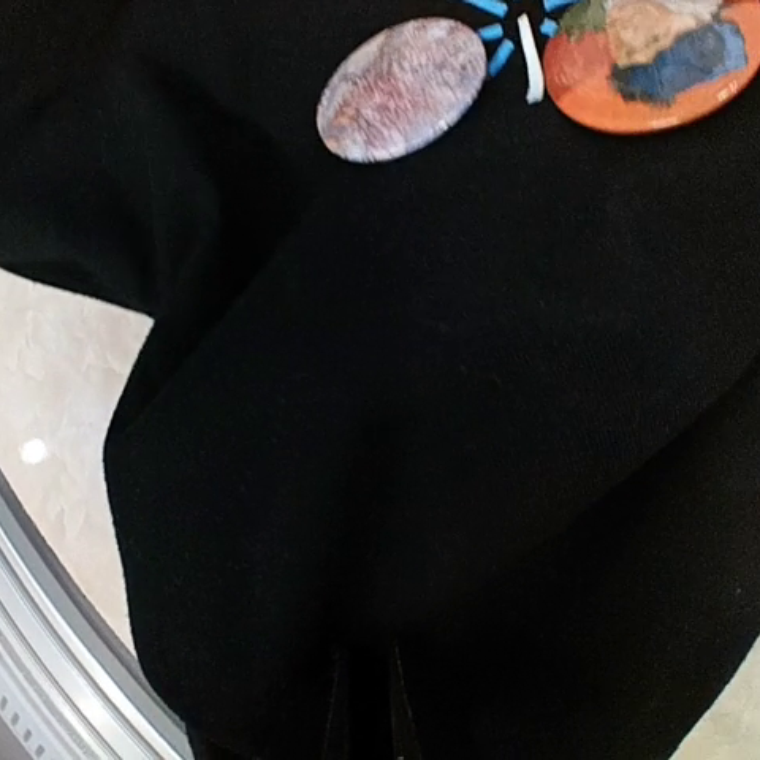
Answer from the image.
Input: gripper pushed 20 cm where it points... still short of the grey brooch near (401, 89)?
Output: No
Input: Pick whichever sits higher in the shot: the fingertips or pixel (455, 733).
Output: In the shot, the fingertips appear higher than pixel (455, 733).
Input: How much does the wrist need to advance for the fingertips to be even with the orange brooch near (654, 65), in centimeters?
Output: Approximately 3.0 cm.
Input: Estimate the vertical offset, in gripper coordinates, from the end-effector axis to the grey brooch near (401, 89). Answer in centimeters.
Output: The TCP, moving up or down in the tool frame to center on the grey brooch near (401, 89), needs to go 10.1 cm up.
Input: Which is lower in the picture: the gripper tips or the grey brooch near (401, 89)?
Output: In the picture, the gripper tips appear lower than the grey brooch near (401, 89).
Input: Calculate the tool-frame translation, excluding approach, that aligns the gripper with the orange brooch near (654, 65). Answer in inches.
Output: It's 2.1 in right and 4.2 in up in the gripper's frame.
